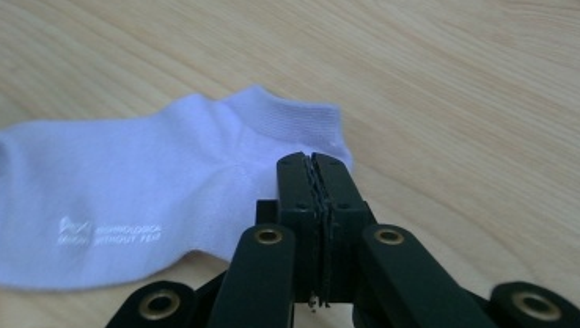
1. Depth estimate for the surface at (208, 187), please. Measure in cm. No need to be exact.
13 cm
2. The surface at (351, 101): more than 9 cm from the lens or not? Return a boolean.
True
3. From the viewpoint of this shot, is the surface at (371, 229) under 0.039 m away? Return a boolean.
False
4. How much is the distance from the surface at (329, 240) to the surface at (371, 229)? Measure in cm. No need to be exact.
1 cm
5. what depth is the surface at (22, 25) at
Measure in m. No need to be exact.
0.22 m
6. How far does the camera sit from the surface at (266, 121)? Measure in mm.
143 mm
